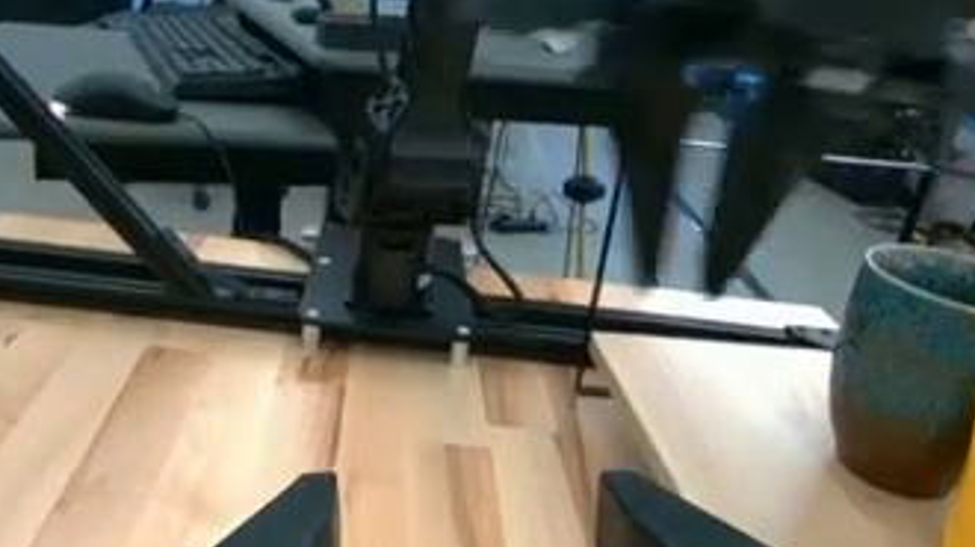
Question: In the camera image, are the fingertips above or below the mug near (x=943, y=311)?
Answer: below

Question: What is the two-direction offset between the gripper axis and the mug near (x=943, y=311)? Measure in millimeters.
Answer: right by 257 / down by 92

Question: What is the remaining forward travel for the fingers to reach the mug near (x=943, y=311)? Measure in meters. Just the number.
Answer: 0.341

